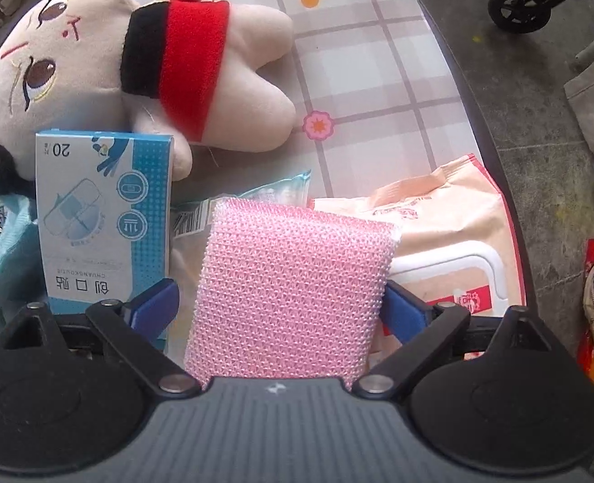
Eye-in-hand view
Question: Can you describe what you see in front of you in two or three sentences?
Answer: My gripper's two fingers are on either side of a pink, textured pad above a table with a checked, flowered covering. Around it are a blue and white box, a soft plush toy and a peach-coloured pack with a white lid. Beyond the table's edge there is a grey floor with a small black wheel near the top.

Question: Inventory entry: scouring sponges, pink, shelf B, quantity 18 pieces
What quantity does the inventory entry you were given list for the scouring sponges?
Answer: The entry lists 18 pieces.

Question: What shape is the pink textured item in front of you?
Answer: Roughly rectangular

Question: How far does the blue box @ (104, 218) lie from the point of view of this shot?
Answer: around 14.8 centimeters

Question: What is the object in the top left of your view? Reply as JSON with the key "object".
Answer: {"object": "plush toy"}

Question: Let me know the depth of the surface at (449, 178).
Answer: around 18.6 centimeters

